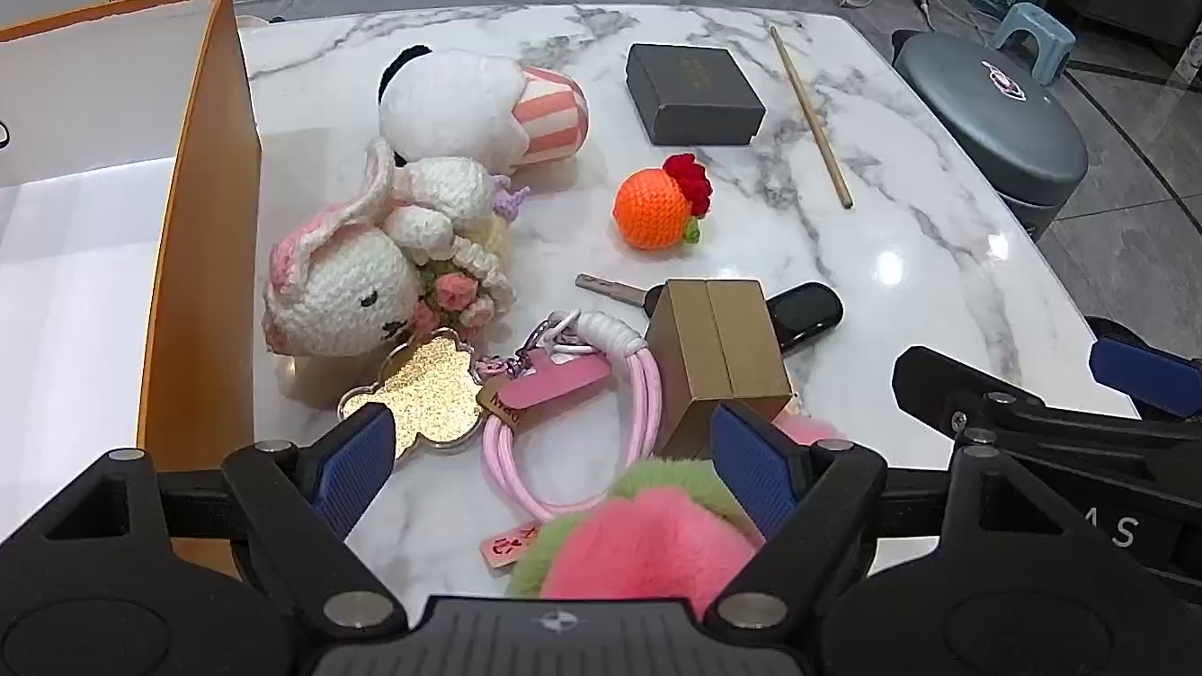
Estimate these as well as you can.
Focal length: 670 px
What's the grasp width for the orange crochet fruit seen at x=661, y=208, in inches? 2 in
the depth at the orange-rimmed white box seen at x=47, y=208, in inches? 13 in
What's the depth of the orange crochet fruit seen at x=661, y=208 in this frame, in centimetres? 34 cm
